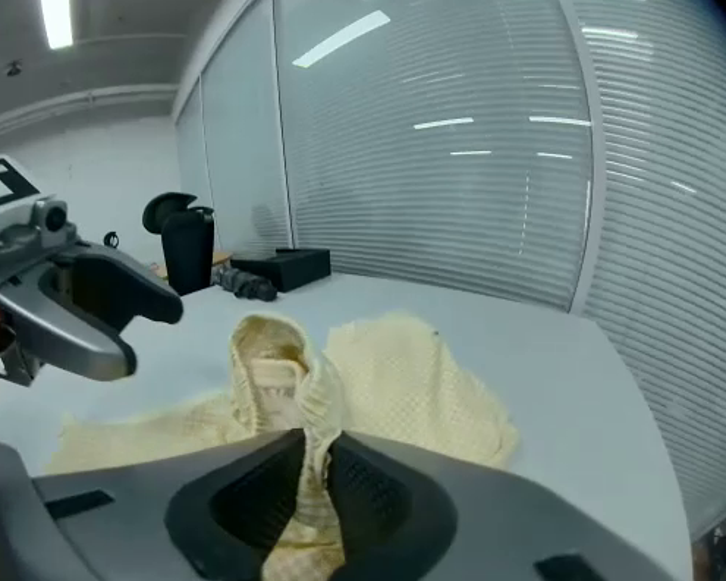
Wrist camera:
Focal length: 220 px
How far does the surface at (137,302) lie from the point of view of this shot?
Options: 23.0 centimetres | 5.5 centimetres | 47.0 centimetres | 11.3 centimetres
11.3 centimetres

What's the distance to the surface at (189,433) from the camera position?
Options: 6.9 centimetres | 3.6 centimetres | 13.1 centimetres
13.1 centimetres

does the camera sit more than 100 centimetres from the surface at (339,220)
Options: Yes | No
No

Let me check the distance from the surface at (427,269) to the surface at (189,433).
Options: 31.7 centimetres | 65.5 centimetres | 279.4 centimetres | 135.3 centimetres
65.5 centimetres

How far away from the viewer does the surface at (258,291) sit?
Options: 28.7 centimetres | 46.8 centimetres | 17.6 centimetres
46.8 centimetres

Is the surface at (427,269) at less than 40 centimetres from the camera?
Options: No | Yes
No

